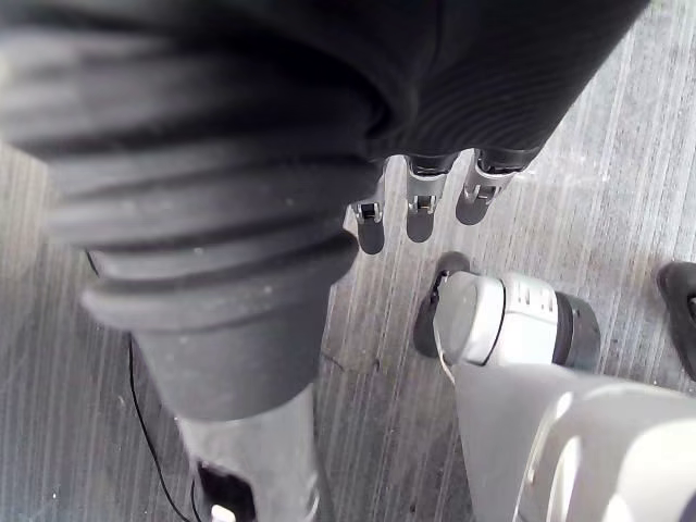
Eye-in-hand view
> Give me the depth of the spot at x=283, y=385. [cm]
roughly 6.3 centimetres
> Give me the depth of the spot at x=538, y=275. [cm]
roughly 55.9 centimetres
> Give me the depth of the spot at x=14, y=458. [cm]
roughly 93.8 centimetres
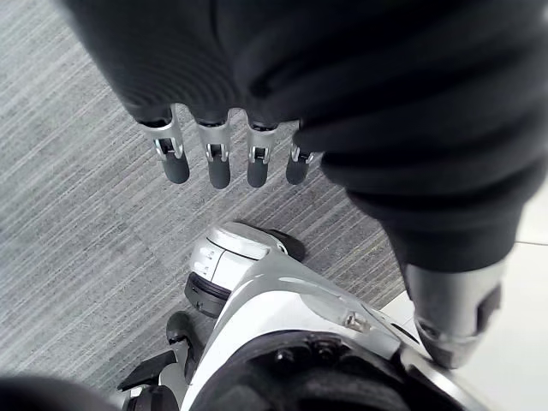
> Give me the depth of the spot at x=485, y=260. [cm]
roughly 7.2 centimetres
> Give me the depth of the grey striped floor seen at x=68, y=214. [cm]
roughly 52.9 centimetres
> Give me the depth of the spot at x=73, y=58. [cm]
roughly 49.6 centimetres
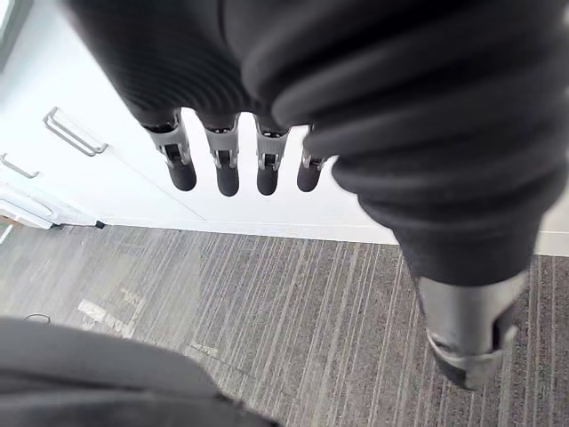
> Give me the depth of the grey striped floor seen at x=293, y=311. [cm]
roughly 64.8 centimetres
> Give me the depth of the spot at x=44, y=307. [cm]
roughly 128.3 centimetres
> Give me the depth of the spot at x=519, y=320. [cm]
roughly 45.8 centimetres
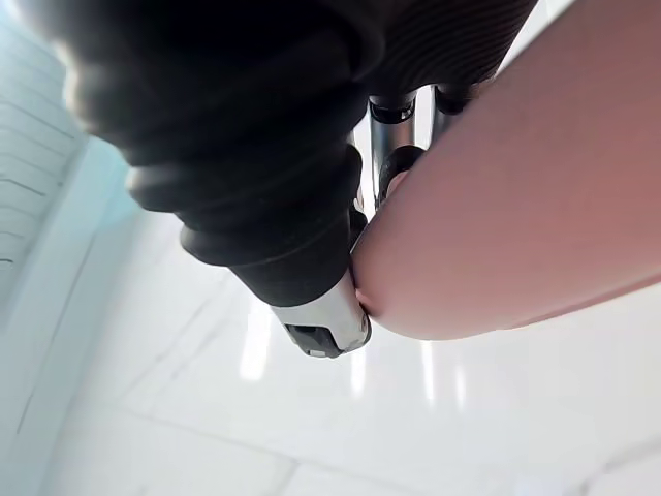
> Give me the depth of the pink dish seen at x=516, y=207. [cm]
roughly 6.0 centimetres
> Give me the depth of the spot at x=309, y=281. [cm]
roughly 7.7 centimetres
> Give me the depth of the spot at x=59, y=33. [cm]
roughly 3.9 centimetres
